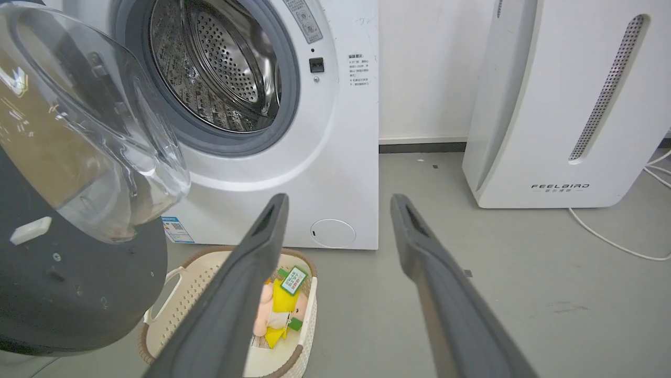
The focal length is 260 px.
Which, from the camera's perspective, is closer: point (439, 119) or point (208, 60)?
point (208, 60)

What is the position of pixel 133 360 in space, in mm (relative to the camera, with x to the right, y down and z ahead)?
(-437, 384, 540)

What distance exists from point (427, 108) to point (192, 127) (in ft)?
2.48

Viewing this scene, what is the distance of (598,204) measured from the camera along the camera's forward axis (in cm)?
69.0

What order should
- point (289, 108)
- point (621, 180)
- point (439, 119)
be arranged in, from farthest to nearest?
point (439, 119), point (621, 180), point (289, 108)

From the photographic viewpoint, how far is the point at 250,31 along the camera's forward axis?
0.73 m

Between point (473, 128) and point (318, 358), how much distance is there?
73.0 cm

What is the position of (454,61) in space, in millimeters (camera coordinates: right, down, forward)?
(385, -395, 818)

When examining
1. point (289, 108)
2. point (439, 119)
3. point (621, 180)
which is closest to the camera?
point (289, 108)

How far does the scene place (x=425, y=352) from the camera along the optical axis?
48.5 cm

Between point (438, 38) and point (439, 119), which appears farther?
point (439, 119)

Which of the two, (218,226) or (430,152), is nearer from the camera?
(218,226)

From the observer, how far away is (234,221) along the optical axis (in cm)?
66.1

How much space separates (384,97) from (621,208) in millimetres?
777

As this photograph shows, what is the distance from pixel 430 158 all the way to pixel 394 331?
0.68 meters

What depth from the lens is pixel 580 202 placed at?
2.273 feet

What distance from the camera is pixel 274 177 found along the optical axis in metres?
0.57

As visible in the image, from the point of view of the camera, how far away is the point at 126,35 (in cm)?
42.8

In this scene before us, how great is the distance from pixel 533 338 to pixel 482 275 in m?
0.15

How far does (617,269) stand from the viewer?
0.57m

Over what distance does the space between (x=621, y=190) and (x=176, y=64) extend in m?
1.25

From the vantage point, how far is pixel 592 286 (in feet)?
1.81

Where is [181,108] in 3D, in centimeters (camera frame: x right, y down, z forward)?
(-33.9, -17.0, 56.9)
